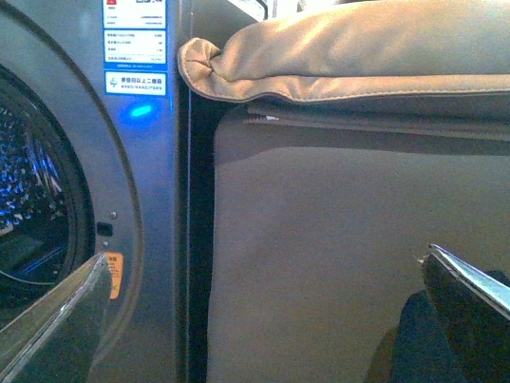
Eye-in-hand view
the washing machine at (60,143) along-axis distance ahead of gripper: 30.2 centimetres
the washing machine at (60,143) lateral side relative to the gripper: left
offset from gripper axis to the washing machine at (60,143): 19.4 centimetres left, 11.2 centimetres down
